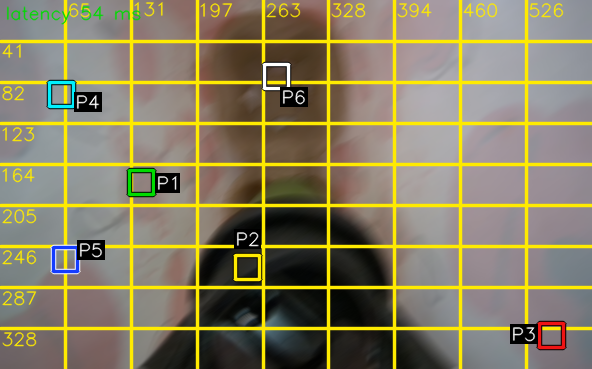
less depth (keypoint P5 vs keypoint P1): keypoint P5
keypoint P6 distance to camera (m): 0.167
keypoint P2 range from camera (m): 0.071
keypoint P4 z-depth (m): 0.064
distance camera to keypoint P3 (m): 0.050
